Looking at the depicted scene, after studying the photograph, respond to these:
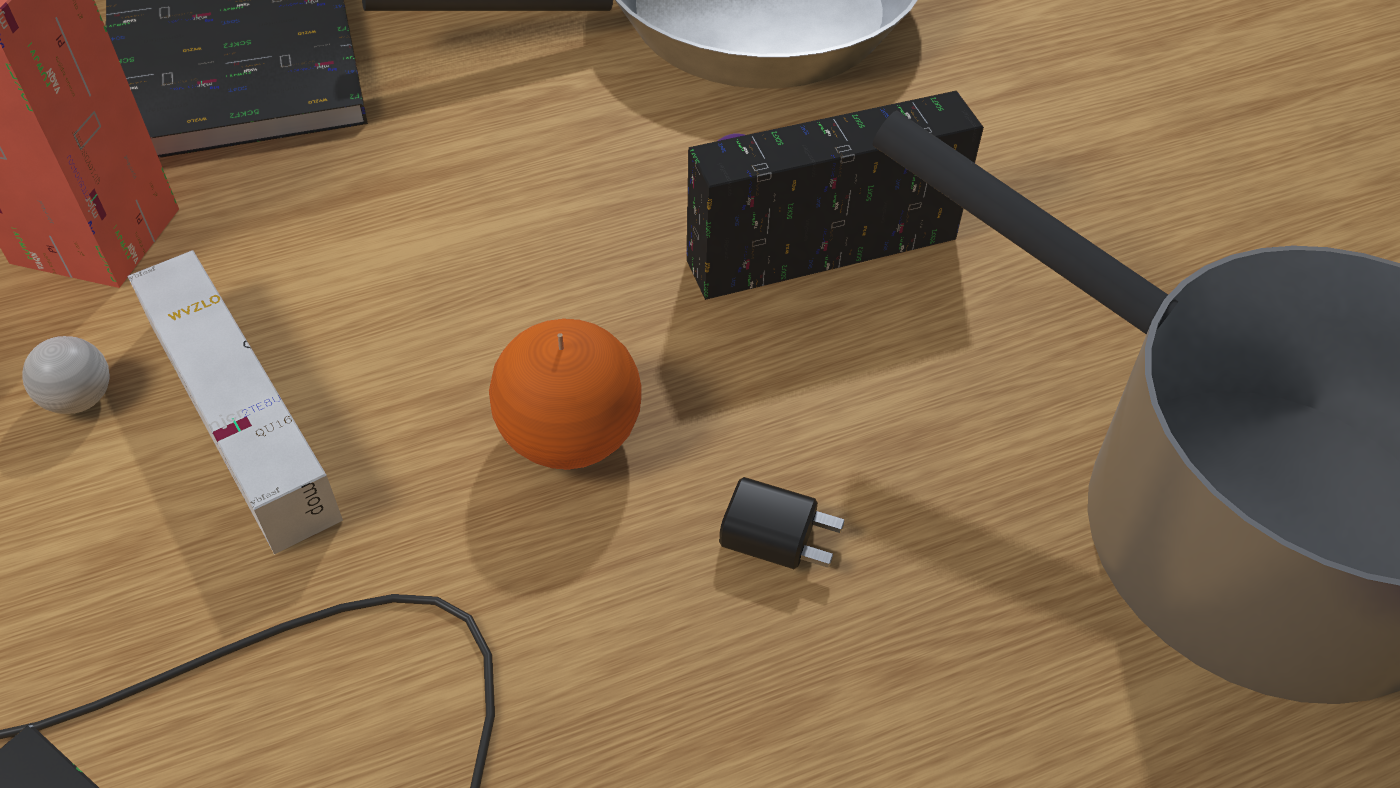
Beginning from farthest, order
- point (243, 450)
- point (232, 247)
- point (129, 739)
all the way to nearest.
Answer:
point (232, 247), point (243, 450), point (129, 739)

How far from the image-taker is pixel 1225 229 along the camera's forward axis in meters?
0.819

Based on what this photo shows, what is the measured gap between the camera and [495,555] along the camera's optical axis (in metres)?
0.656

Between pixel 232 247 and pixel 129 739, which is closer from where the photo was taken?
pixel 129 739

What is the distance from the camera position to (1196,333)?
2.230ft

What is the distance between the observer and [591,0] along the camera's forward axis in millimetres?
896

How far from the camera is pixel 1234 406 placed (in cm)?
72.3

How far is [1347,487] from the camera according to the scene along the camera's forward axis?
27.13 inches

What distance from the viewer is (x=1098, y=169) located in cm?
85.3

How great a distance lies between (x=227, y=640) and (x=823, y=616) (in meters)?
0.294

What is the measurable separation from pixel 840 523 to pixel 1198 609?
176 millimetres

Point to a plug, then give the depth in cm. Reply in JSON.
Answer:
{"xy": [774, 524], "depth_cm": 64.2}

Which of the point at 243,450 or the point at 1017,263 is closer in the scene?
the point at 243,450

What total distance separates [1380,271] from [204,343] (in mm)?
615

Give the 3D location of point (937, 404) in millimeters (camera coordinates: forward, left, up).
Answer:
(724, -136, -6)

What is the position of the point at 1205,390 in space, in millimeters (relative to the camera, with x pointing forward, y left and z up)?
(727, -290, 2)

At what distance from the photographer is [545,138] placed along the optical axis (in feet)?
2.825

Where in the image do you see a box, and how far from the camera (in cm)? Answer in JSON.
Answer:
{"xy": [237, 402], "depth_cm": 66.0}

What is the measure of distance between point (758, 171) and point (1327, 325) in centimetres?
31.7
